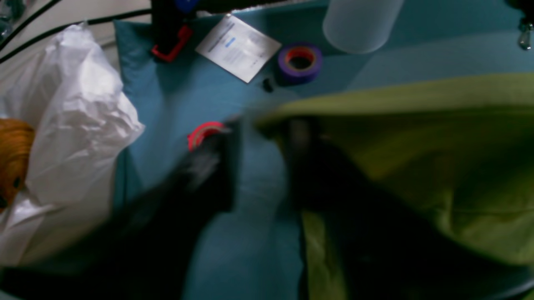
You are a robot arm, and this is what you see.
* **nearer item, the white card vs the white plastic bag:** white plastic bag
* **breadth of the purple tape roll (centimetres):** 5.3
